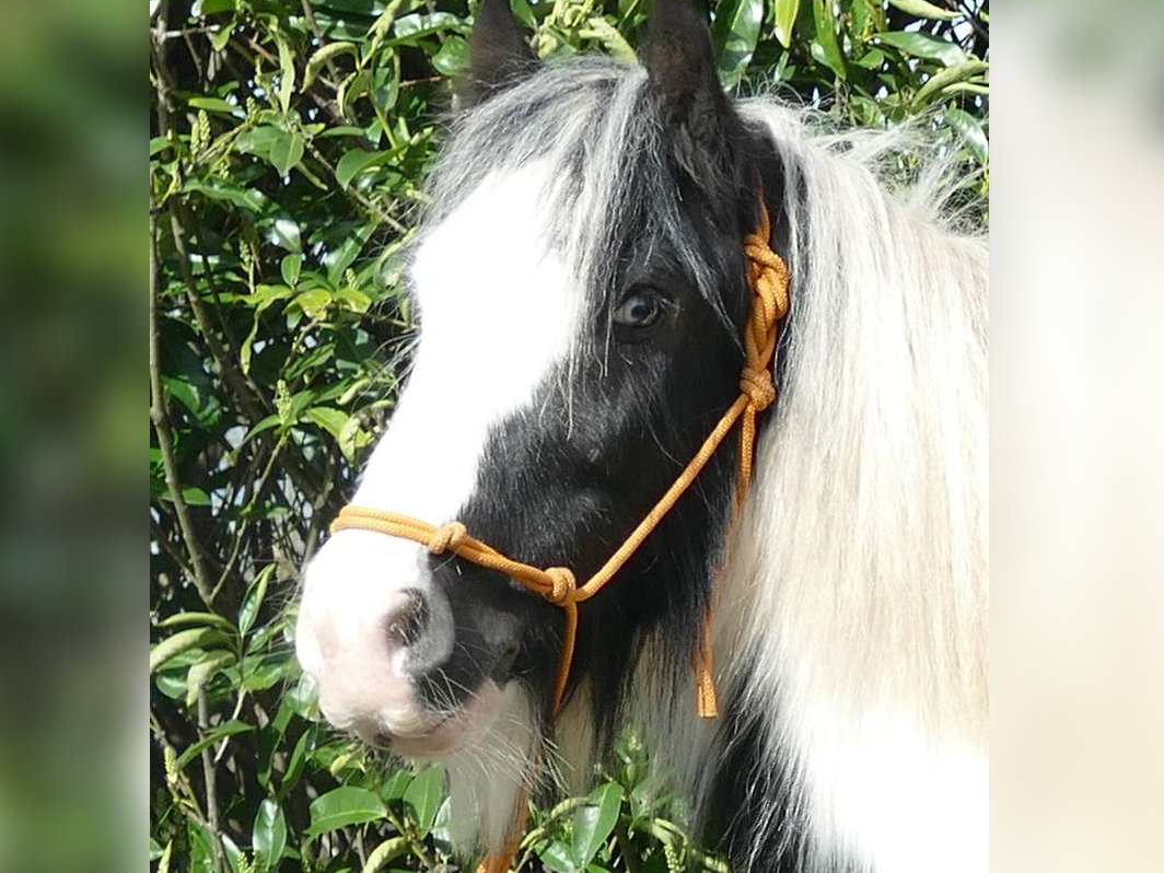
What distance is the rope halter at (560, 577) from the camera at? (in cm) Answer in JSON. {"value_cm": 131.0}
